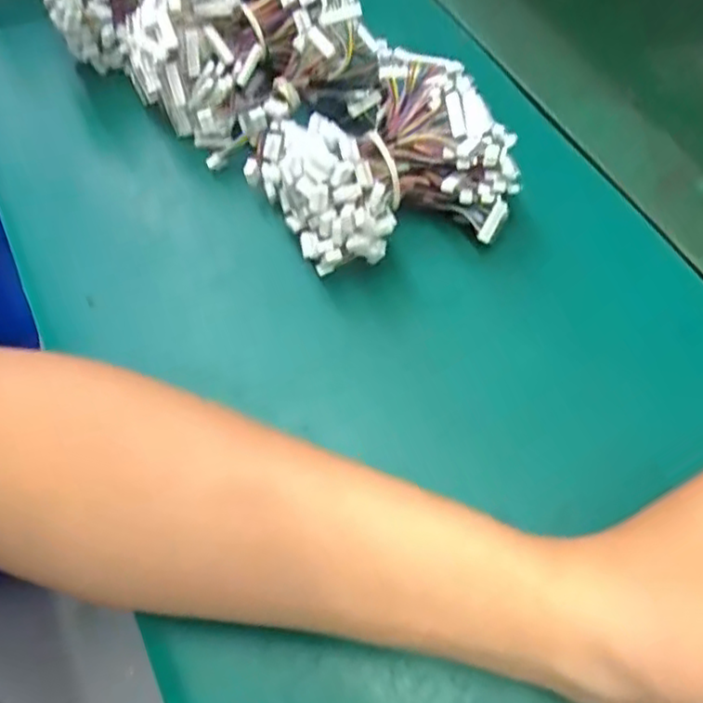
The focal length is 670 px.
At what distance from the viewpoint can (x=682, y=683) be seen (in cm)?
18.4

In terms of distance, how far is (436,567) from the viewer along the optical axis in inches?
8.49

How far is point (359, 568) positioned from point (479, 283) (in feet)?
0.568

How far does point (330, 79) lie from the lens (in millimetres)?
367

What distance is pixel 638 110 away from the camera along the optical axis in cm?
39.7

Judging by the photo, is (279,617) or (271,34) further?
(271,34)

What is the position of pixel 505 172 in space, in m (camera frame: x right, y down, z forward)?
(0.076, -0.088, 0.328)

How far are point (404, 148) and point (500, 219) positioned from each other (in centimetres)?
6.0

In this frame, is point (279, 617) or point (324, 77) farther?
point (324, 77)

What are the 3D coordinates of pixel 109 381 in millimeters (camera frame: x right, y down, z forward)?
(-91, 11, 252)

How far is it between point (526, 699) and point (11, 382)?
0.228 meters

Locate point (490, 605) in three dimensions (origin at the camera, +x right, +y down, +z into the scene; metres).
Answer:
(0.044, 0.079, 0.209)

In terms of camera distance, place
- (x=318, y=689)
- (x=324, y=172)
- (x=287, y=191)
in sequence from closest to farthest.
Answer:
(x=318, y=689), (x=324, y=172), (x=287, y=191)

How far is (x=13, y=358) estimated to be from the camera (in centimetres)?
25.6

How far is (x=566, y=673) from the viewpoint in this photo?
0.663 ft

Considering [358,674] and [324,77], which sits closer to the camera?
[358,674]

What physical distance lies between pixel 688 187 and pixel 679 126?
0.166ft

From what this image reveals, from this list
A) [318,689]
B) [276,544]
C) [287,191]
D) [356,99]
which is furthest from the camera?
[356,99]

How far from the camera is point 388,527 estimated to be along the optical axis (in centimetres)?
22.1

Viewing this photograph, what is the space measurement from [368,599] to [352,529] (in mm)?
23

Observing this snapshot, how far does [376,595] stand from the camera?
21.9cm

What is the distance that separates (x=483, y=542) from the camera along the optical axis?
0.715 ft

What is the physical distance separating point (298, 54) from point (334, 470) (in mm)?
239
